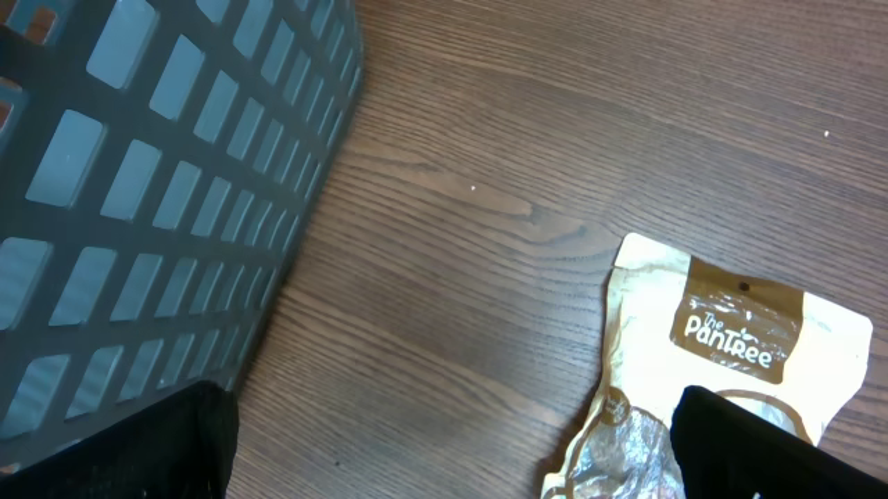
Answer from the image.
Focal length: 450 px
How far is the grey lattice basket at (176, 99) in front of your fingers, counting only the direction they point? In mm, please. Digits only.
86
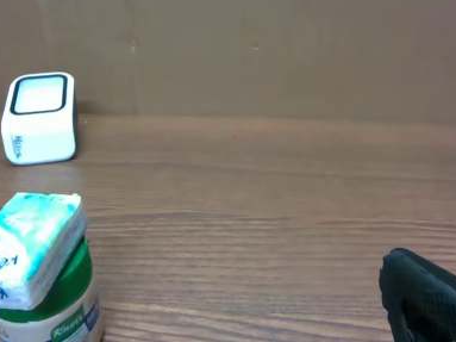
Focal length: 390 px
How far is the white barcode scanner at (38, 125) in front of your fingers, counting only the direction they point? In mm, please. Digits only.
374
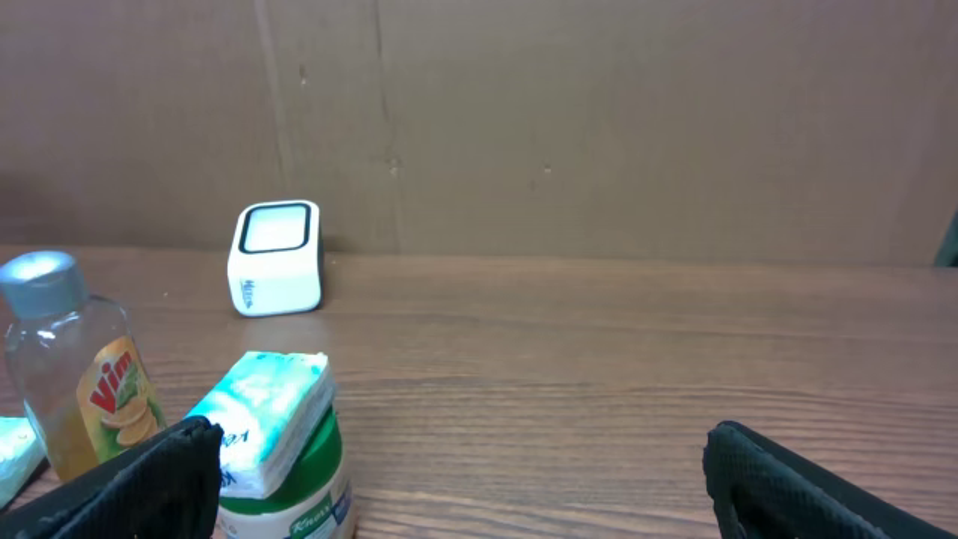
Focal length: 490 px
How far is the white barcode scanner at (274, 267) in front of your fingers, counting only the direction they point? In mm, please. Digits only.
374
